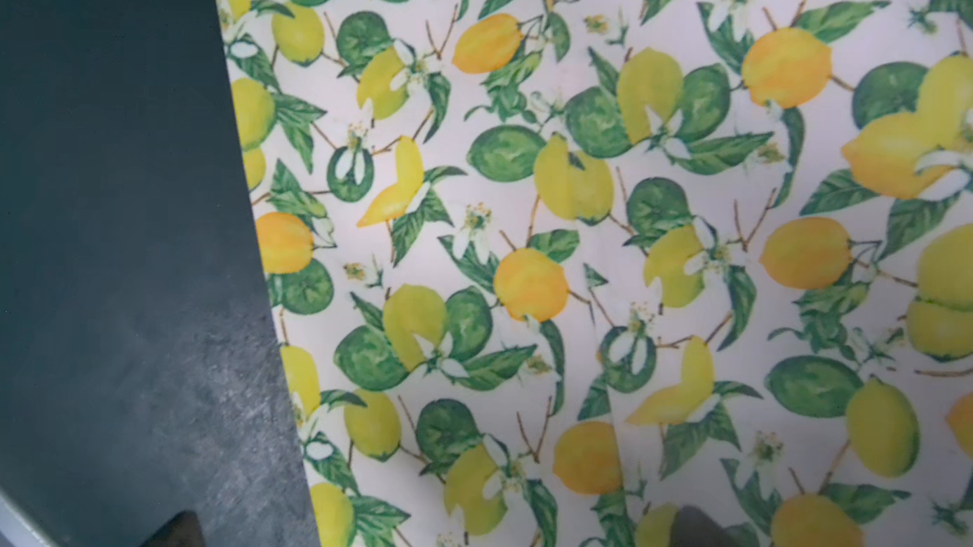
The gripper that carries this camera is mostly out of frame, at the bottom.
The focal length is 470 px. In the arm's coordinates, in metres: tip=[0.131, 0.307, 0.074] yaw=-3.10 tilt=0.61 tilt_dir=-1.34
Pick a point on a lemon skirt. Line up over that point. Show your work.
Lemon skirt: at (615, 224)
Spot straight below the gripper: (448, 460)
Error right in the image ≈ 0.056 m
Error up in the image ≈ 0.072 m
Image right, in the arm's axes = (cos(yaw), sin(yaw)) = (cos(-3.10), sin(-3.10)) = (-0.999, -0.042)
Image up, in the arm's axes = (-sin(yaw), cos(yaw)) = (0.042, -0.999)
Move = error right × image right + error up × image up = 0.056 × (-0.999, -0.042) + 0.072 × (0.042, -0.999) = (-0.053, -0.074) m
New position = tip + move = (0.131, 0.307) + (-0.053, -0.074) = (0.078, 0.233) m
Length of the move = √((-0.053)² + (-0.074)²) = 0.091 m
Lined up before moving (within 0.02 m)? 0.091 ≥ 0.02, so no
